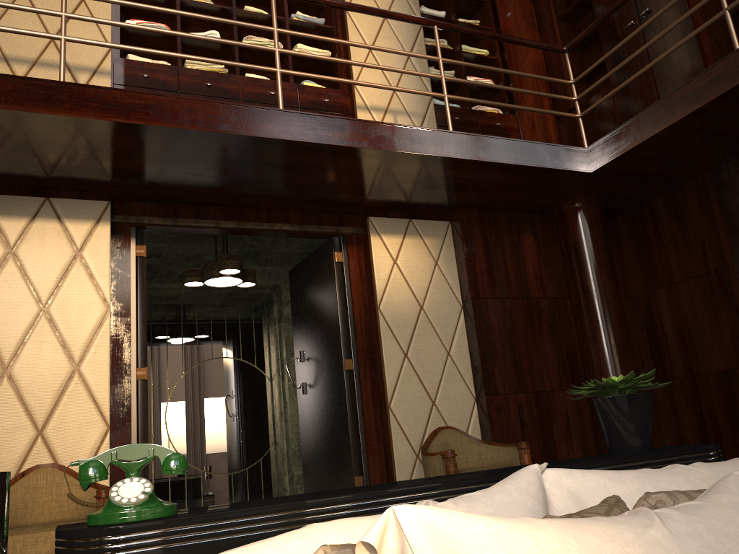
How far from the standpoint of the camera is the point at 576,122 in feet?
15.9

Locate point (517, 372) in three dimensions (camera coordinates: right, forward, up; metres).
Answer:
(0.92, 4.00, -0.60)

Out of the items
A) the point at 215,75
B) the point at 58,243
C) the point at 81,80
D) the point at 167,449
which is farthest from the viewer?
the point at 215,75

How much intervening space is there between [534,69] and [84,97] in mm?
3545

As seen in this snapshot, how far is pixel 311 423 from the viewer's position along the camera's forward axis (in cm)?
423

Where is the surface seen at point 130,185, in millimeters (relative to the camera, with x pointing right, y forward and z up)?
(-1253, 3361, 483)

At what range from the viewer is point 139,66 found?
373 centimetres

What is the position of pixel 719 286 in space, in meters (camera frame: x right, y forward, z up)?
(2.16, 3.95, -0.06)

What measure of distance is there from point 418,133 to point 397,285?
3.23 feet

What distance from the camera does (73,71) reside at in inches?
138

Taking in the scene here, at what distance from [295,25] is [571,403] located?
10.3ft

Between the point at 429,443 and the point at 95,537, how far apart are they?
107 inches

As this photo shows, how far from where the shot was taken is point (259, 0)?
453 cm

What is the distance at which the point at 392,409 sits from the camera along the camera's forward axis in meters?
3.70

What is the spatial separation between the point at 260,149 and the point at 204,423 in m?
2.78

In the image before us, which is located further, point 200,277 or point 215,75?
point 200,277

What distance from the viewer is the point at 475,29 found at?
12.6ft

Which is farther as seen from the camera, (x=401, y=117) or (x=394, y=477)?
(x=401, y=117)

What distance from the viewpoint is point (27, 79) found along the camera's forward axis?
8.69ft

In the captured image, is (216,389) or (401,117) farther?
(216,389)

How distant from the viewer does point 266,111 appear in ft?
10.1

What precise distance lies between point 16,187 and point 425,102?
2.60m

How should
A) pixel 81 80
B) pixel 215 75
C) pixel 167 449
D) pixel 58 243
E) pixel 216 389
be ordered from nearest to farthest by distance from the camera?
pixel 167 449 < pixel 58 243 < pixel 81 80 < pixel 215 75 < pixel 216 389
